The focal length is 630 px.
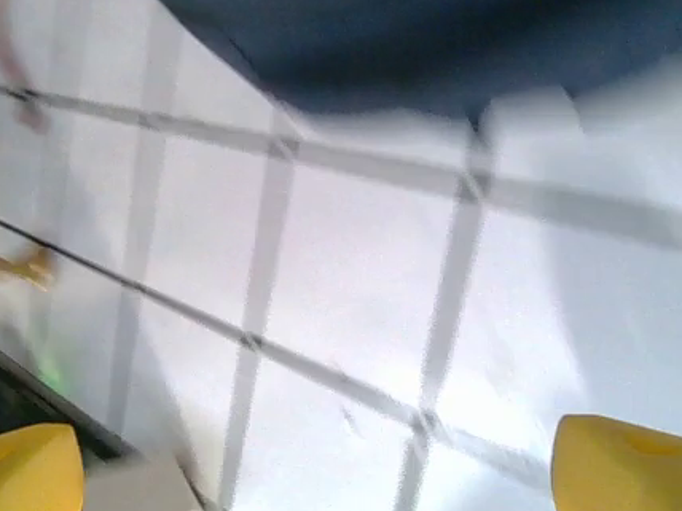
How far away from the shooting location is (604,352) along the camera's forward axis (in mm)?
228

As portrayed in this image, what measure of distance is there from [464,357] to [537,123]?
0.313 feet

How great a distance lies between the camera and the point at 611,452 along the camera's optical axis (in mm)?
80

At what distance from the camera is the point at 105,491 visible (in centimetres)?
31.8

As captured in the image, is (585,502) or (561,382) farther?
(561,382)

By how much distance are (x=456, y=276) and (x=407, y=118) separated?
6.9 cm

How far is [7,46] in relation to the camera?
446mm

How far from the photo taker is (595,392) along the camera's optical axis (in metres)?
0.232

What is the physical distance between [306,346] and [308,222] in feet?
0.195

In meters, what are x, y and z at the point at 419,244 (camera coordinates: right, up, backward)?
(0.033, 0.005, -0.266)

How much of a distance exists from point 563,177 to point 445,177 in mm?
46

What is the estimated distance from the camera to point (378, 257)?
0.911 ft

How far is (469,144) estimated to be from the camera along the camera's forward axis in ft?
0.824

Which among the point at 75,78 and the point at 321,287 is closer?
the point at 321,287

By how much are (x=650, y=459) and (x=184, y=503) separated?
300 millimetres

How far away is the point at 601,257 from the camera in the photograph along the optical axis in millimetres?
227

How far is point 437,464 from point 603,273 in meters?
0.104

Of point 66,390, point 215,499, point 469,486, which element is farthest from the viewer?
point 66,390

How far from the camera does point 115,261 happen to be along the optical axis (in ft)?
1.260

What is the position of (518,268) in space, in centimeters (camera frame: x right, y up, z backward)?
(6.7, -0.5, -24.4)

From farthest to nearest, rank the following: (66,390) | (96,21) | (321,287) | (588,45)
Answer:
(66,390) → (96,21) → (321,287) → (588,45)

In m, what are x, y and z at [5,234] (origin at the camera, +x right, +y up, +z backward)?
(-0.255, 0.015, -0.460)
